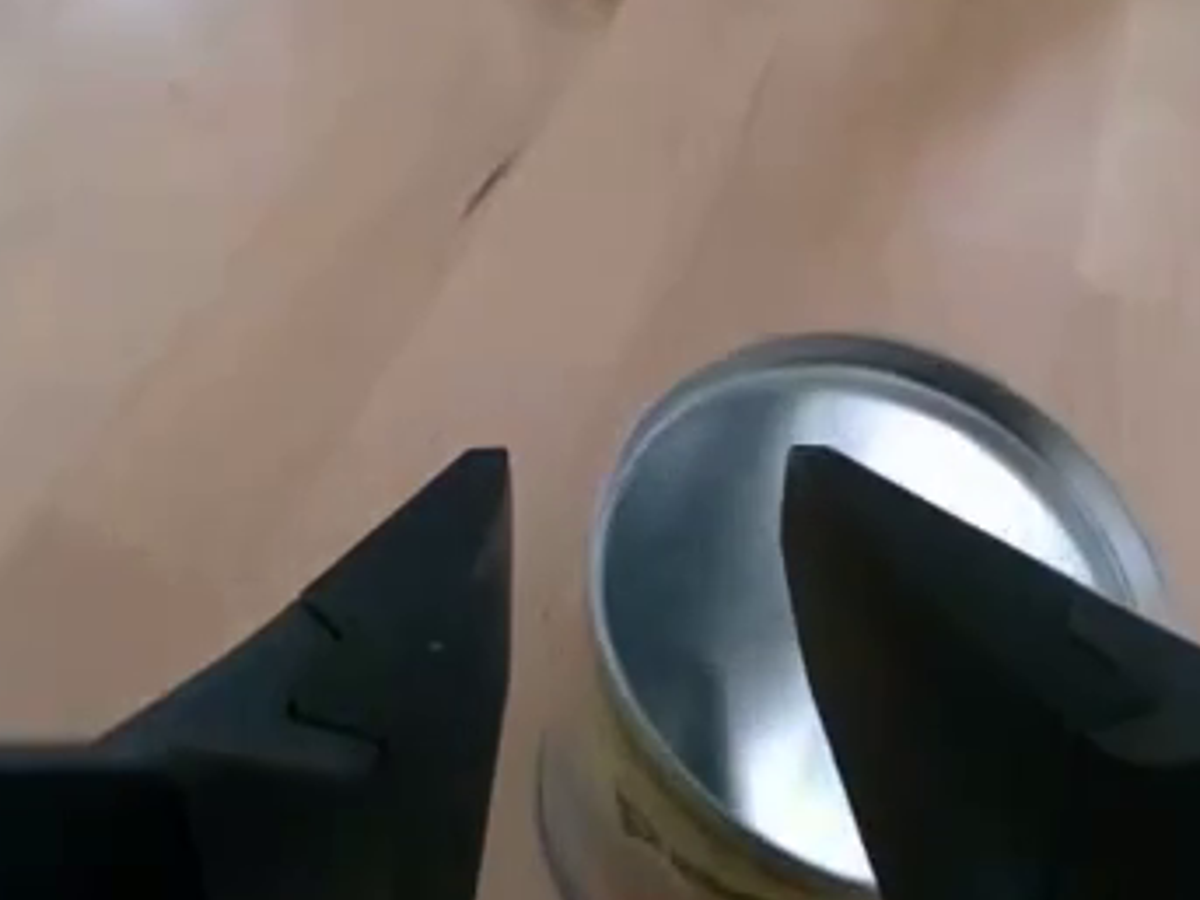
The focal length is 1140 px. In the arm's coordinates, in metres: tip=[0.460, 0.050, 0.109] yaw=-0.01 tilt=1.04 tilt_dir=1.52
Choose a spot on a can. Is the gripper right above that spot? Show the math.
Can: pixel (722, 579)
Spot straight below the gripper: (632, 620)
Gap right in the image ≈ 0.011 m
Gap up in the image ≈ 0.005 m
Image right, in the arm's axes = (cos(yaw), sin(yaw)) = (cos(-0.01), sin(-0.01)) = (1.000, -0.010)
Image up, in the arm's axes = (-sin(yaw), cos(yaw)) = (0.010, 1.000)
Move = gap right × image right + gap up × image up = 0.011 × (1.000, -0.010) + 0.005 × (0.010, 1.000) = (0.011, 0.005) m
Target = tip + move = (0.460, 0.050) + (0.011, 0.005) = (0.471, 0.055) m
Length of the move = √(0.011² + 0.005²) = 0.012 m
Lined up (within 0.02 m)? 0.012 < 0.02, so yes
